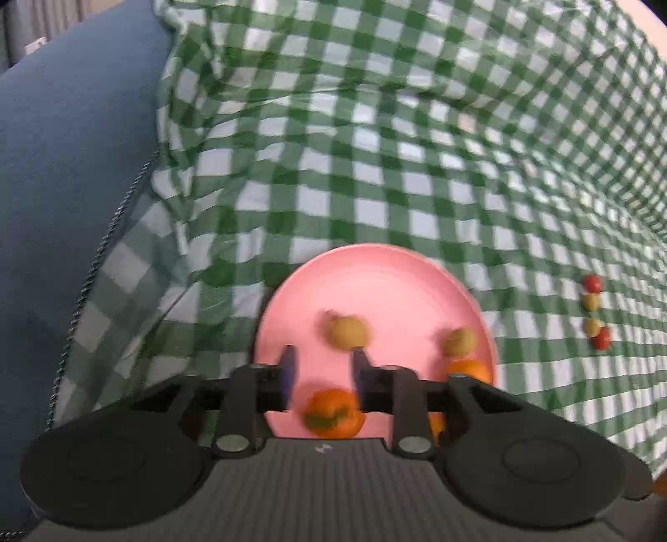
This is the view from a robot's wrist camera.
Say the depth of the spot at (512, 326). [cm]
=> 27.9
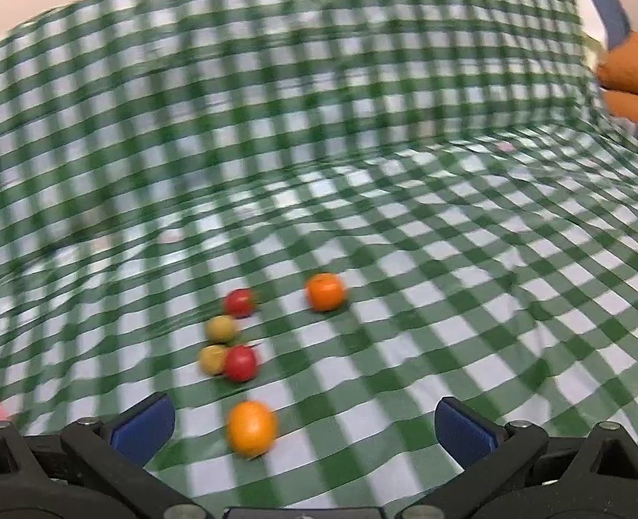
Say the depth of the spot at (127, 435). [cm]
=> 9.2
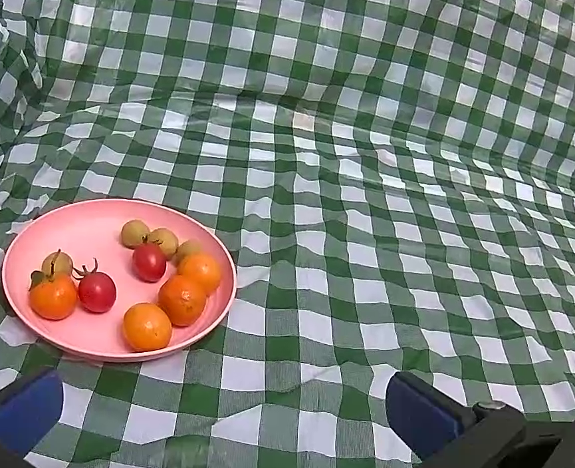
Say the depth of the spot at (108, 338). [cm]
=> 36.0
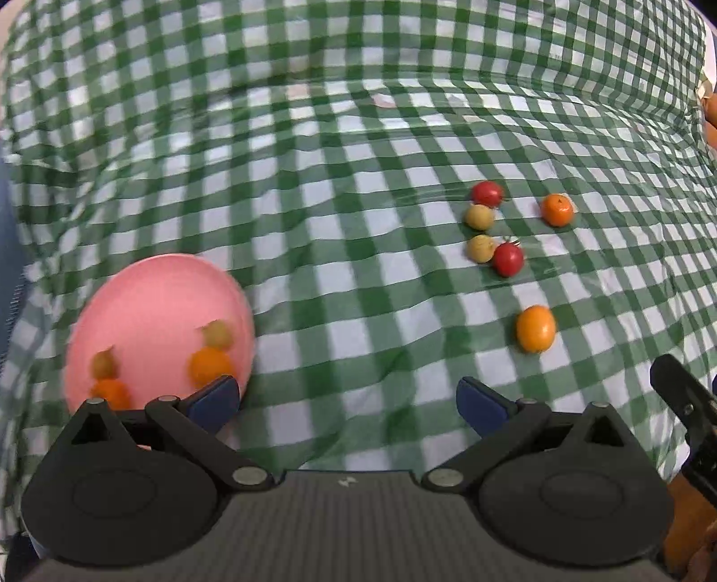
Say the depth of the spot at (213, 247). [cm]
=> 32.7
